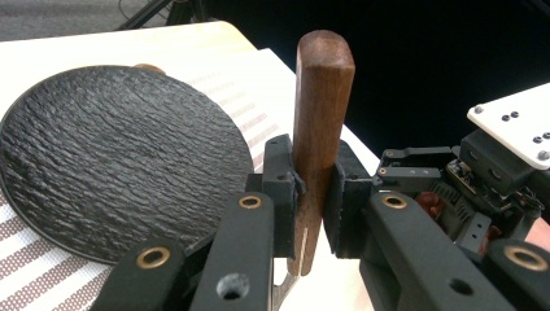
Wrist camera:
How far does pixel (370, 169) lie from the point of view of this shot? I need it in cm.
Its depth is about 48.0 cm.

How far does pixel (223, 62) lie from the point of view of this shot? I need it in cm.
Its depth is about 43.2 cm.

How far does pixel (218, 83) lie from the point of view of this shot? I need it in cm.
Its depth is about 39.7 cm.

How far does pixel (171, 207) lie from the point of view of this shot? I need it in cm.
Its depth is about 24.7 cm.

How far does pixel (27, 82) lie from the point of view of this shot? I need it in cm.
Its depth is about 27.7 cm.

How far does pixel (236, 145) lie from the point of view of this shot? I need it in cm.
Its depth is about 31.8 cm.

